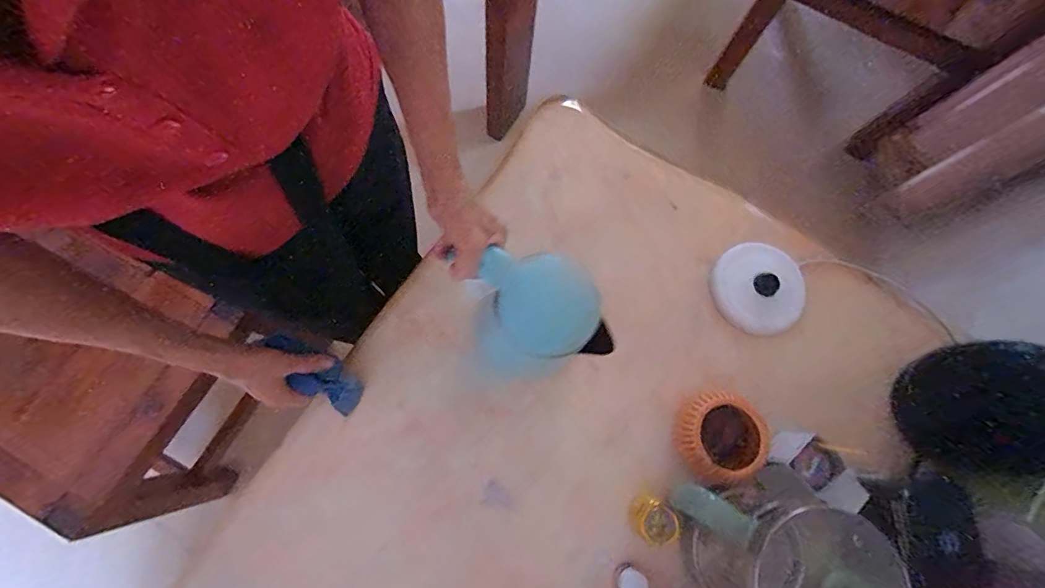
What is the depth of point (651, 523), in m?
0.549
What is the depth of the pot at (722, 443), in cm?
61.0
